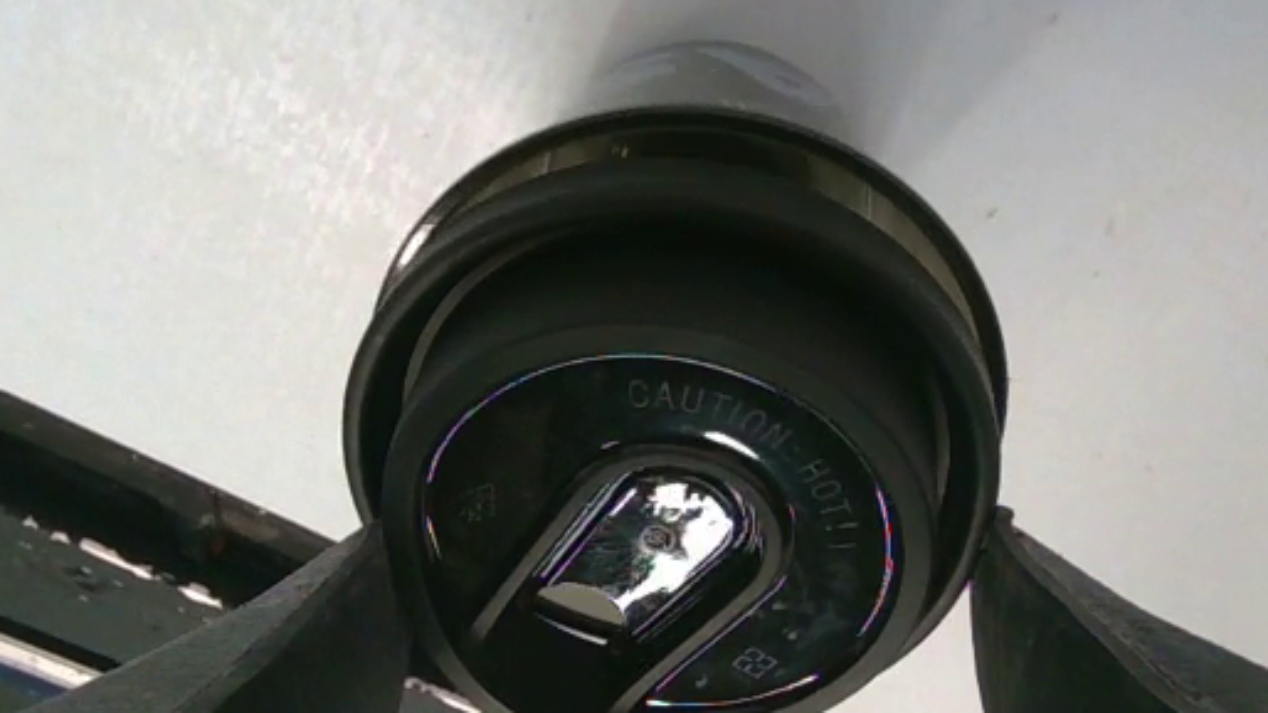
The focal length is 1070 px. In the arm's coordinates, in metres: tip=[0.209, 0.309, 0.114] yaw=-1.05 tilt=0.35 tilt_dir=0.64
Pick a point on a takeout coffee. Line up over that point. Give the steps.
Takeout coffee: pixel (674, 502)
Going straight down, the gripper lands at: (693, 545)
Gap right in the image ≈ -0.001 m
Gap up in the image ≈ 0.016 m
Image right, in the arm's axes = (cos(yaw), sin(yaw)) = (cos(-1.05), sin(-1.05)) = (0.498, -0.867)
Image up, in the arm's axes = (-sin(yaw), cos(yaw)) = (0.867, 0.498)
Move = gap right × image right + gap up × image up = -0.001 × (0.498, -0.867) + 0.016 × (0.867, 0.498) = (0.013, 0.009) m
New position = tip + move = (0.209, 0.309) + (0.013, 0.009) = (0.222, 0.318) m
Distance to move = √(0.013² + 0.009²) = 0.016 m
Lined up already (within 0.02 m)? 0.016 < 0.02, so yes
